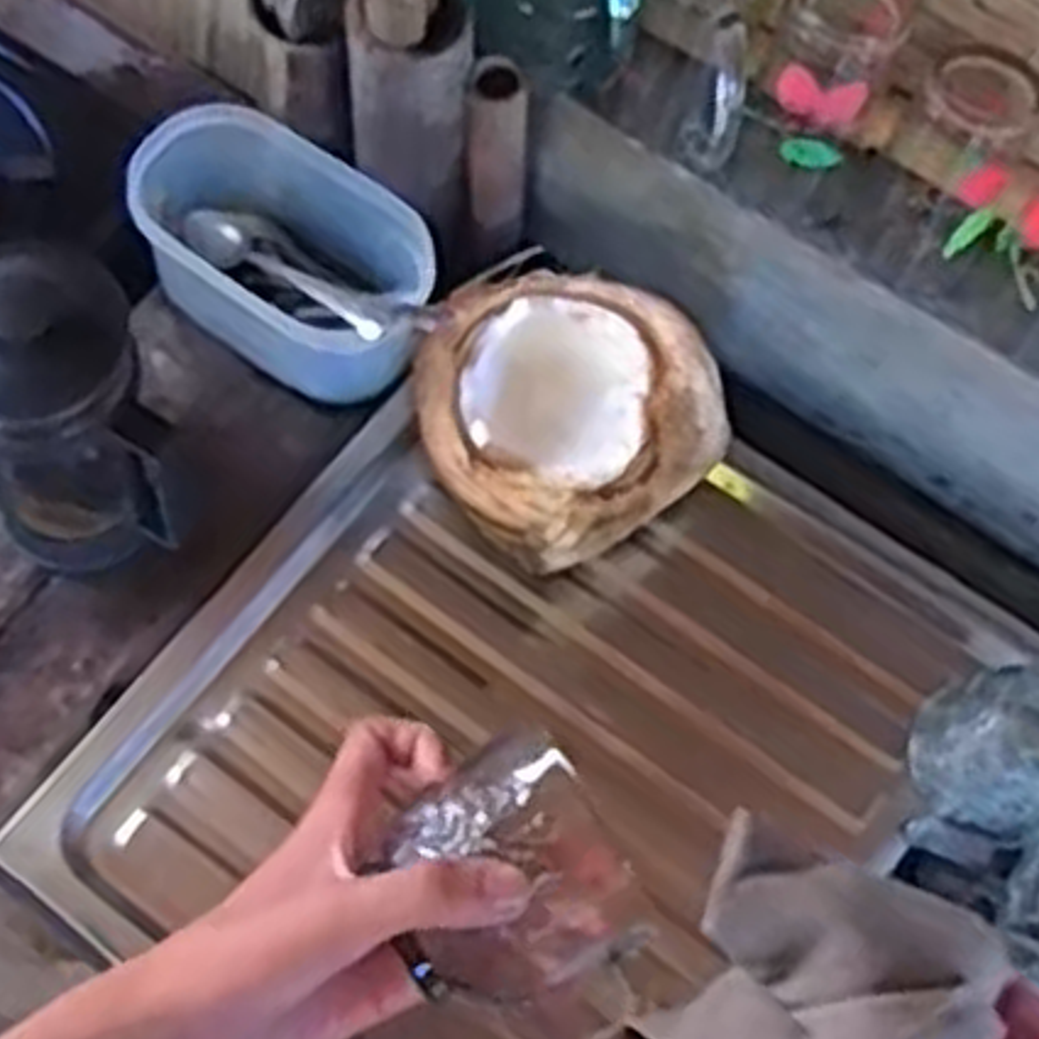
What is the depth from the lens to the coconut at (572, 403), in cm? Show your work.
Edge pixels: (415, 421), (730, 423)
Physical size across the view: about 15.7 cm
Size in pixels = sqrt((730 - 415)^2 + (423 - 421)^2) = 315 px
Focal length: about 1550 px
Depth = focal length * physical size / size in pixels = 1550 * 15.7 / 315 = 77.3 cm
